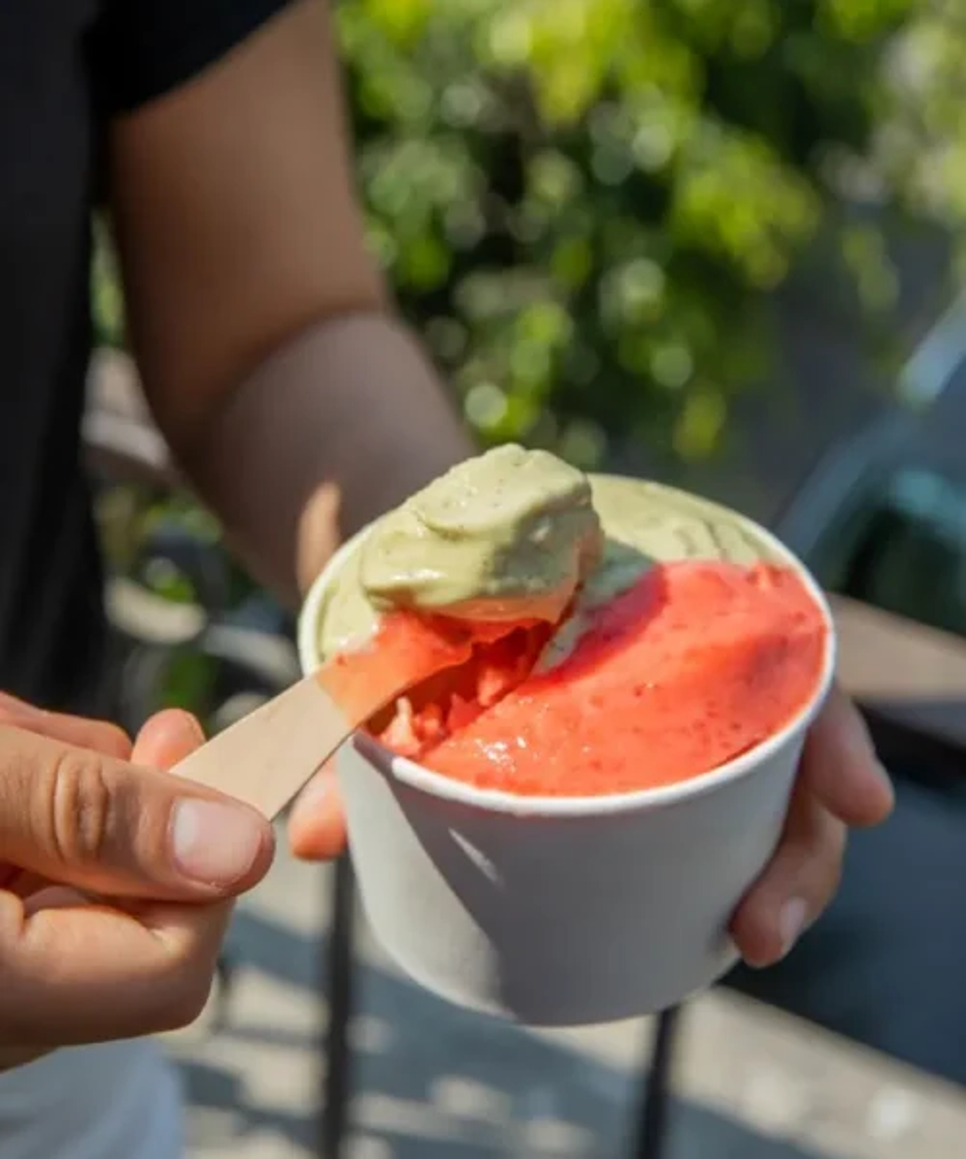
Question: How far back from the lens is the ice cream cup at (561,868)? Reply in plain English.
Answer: It's about 42 cm away.

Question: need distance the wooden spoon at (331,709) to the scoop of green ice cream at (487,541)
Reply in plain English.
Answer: Roughly 4 cm.

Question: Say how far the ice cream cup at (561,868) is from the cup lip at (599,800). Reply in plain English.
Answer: I'd say 2 cm.

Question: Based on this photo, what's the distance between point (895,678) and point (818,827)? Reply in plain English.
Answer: It comes to 6 cm.

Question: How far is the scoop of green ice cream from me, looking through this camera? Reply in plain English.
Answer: 42 cm.

